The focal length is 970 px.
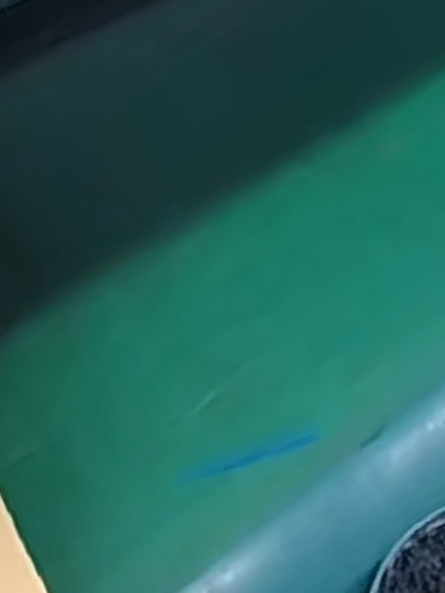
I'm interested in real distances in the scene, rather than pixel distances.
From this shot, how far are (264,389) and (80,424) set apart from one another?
7.9 centimetres

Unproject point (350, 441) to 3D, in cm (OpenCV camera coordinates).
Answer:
(5.2, 5.8, 40.9)

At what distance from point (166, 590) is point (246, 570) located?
0.098ft

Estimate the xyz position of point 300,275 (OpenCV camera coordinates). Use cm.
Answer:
(3.6, -1.0, 45.9)

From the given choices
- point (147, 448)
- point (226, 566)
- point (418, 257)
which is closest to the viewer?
point (226, 566)

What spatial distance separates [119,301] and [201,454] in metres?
0.089

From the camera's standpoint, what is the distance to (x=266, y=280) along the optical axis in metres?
0.460

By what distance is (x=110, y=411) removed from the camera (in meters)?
0.425

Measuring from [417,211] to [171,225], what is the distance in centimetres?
12.3

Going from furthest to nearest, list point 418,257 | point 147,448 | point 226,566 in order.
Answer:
point 418,257 → point 147,448 → point 226,566

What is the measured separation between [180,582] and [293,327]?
0.406 feet

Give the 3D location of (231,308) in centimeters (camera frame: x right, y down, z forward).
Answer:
(0.4, 0.5, 45.4)

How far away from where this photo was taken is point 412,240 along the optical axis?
1.530 ft

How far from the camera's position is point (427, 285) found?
1.480 ft

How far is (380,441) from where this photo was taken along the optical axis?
1.336 feet

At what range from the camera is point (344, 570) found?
374 millimetres

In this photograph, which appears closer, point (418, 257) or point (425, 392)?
point (425, 392)

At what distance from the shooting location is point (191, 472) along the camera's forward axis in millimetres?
407

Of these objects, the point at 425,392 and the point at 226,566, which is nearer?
the point at 226,566

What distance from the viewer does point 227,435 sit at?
0.417 m

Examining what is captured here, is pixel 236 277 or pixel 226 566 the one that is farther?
pixel 236 277

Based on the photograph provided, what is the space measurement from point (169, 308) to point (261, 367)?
5.3 cm

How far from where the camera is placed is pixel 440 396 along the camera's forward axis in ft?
1.367
